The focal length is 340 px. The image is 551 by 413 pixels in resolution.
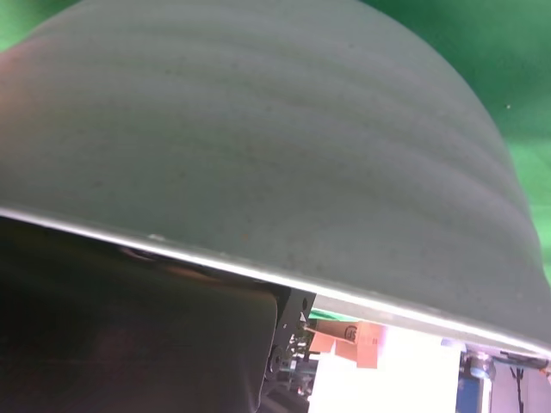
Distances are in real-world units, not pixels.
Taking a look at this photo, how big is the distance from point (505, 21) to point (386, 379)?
2743mm

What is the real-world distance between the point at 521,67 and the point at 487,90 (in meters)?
0.015

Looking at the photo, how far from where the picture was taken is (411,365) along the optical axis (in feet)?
7.574

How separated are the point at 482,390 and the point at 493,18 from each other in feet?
10.109

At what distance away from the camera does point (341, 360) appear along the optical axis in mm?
2741

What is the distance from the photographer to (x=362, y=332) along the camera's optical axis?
237.8cm

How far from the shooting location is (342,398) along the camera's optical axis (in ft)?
8.555

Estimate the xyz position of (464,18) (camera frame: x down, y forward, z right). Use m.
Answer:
(-0.061, 0.107, 0.060)

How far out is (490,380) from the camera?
2.406 metres

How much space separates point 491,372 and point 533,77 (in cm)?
296.3

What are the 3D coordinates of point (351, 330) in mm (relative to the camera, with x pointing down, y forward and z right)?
(898, 2387, 516)

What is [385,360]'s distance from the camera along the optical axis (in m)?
2.464

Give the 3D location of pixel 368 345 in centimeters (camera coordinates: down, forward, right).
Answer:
(101.2, 240.4, 64.5)

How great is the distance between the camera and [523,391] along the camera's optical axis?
12.329ft

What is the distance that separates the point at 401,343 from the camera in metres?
2.419

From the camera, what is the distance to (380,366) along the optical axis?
246.9 centimetres
